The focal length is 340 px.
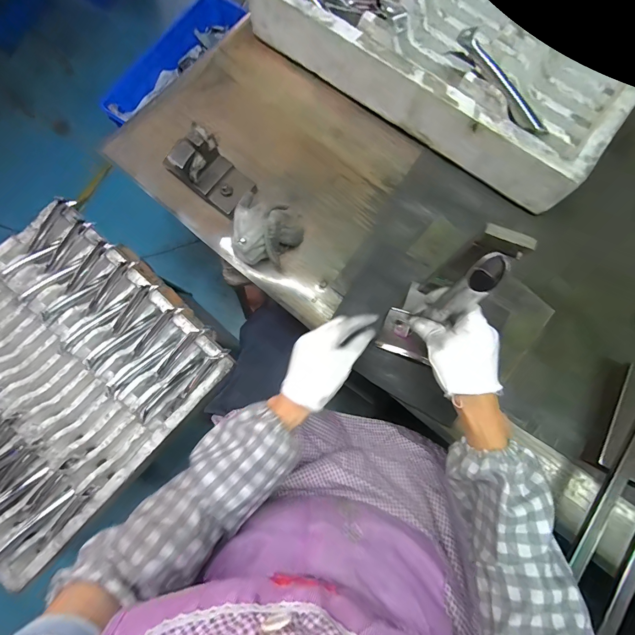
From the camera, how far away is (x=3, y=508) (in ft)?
2.106

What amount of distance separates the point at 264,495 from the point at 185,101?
0.584 meters

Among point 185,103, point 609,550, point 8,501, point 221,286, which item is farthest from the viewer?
point 221,286

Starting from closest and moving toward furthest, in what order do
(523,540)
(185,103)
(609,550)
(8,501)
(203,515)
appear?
(523,540) → (203,515) → (609,550) → (185,103) → (8,501)

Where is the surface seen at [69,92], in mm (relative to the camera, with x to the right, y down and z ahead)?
(-1037, -941, 1435)

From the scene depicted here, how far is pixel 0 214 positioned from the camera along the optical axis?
5.136 ft

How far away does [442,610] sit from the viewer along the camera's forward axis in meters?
0.372

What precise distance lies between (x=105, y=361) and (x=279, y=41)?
0.659 meters

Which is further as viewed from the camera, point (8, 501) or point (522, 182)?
point (8, 501)

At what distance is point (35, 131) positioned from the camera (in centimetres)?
146.0

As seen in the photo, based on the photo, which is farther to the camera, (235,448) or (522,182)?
(522,182)

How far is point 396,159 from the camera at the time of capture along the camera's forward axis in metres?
0.542

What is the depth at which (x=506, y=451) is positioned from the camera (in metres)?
0.327

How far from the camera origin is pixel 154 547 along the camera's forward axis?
32.5cm

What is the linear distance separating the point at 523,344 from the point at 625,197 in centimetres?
28.2

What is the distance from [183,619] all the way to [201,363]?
51.8cm

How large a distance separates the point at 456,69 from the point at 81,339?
0.817 m

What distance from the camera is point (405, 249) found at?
1.659 ft

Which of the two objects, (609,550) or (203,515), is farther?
(609,550)

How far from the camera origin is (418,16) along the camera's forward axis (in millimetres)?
498

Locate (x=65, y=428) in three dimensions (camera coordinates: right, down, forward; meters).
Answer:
(-0.499, 0.220, 0.679)

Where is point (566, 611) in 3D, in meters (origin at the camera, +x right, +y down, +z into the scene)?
(0.210, 0.247, 0.288)

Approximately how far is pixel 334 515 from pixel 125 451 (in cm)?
49.5
